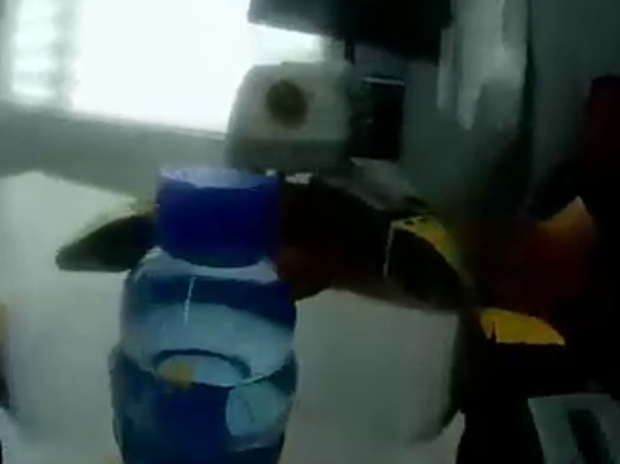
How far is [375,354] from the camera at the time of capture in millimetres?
427

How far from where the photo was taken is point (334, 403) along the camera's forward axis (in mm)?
343

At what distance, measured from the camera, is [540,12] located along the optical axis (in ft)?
3.386

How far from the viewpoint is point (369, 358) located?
0.420 metres

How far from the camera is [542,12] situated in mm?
1031

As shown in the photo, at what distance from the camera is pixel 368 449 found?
28.6 cm

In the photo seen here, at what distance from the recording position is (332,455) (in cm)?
27.7

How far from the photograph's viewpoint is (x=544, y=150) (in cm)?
114.0
